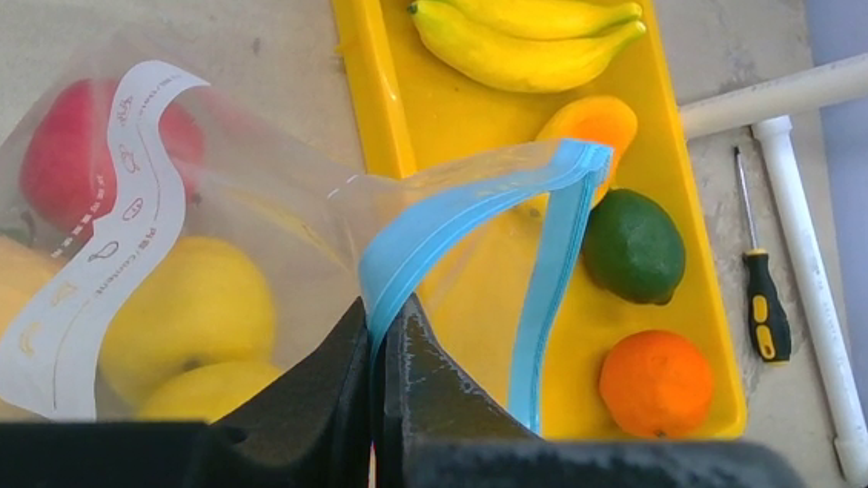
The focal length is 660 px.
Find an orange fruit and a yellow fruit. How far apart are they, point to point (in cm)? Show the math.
Orange fruit: pixel (655, 378), depth ≈ 43.5 cm
Yellow fruit: pixel (194, 321), depth ≈ 28.9 cm
Gap across the image ≈ 26.2 cm
Depth gap = 43.5 - 28.9 = 14.6 cm
Straight-line distance = √(gap across the image² + depth gap²) = √(26.2² + 14.6²) = 30.0 cm
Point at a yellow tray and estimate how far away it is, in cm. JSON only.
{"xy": [434, 117], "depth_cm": 44.2}
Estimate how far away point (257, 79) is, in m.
0.39
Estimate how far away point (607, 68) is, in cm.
51.2
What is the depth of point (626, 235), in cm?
45.1
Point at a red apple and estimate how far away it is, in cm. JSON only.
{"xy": [66, 157], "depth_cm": 31.6}
